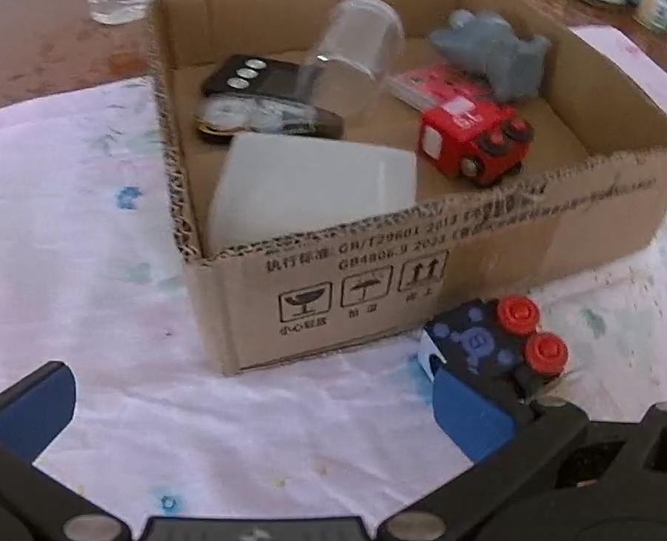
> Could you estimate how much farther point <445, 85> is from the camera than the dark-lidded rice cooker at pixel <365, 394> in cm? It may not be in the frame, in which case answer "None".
None
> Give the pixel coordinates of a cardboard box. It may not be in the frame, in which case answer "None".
<409, 281>
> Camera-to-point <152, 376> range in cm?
About 22.4 centimetres from the camera.
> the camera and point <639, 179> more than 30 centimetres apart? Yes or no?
no
